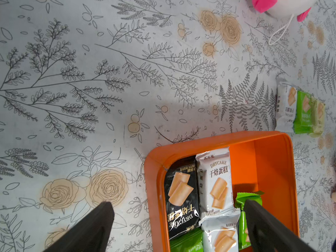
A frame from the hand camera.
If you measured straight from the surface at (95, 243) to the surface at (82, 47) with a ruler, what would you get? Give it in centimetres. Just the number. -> 15.5
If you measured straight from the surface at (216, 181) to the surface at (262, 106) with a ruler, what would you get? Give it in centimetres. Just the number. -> 16.5
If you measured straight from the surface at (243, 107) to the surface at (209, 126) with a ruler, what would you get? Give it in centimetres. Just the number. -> 7.6
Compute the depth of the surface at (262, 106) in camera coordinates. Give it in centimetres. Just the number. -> 24.1
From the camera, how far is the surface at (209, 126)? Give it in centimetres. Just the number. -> 19.9
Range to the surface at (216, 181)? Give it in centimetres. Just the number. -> 16.0
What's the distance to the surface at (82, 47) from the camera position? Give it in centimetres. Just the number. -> 14.6
